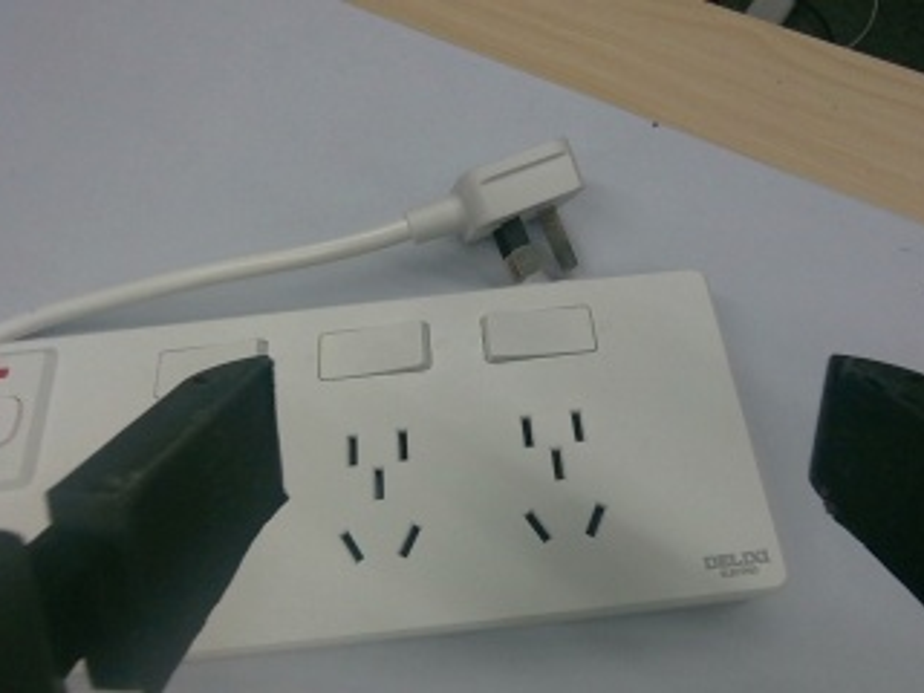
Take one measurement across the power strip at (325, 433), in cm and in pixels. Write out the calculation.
Real span ≈ 8.4 cm
Edges: (312, 311), (347, 639)
Span in the image = √((347 − 312)² + (639 − 311)²) = 330 px
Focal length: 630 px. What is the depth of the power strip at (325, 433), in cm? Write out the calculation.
Depth = focal length × real span ÷ span in the image = 630 × 8.4 ÷ 330 = 16.0 cm
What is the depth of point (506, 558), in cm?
14.5
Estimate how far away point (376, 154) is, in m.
0.230
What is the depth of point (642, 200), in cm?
21.6
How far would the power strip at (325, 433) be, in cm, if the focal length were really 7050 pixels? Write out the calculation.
Depth = focal length × real span ÷ span in the image = 7050 × 8.4 ÷ 330 = 179.5 cm
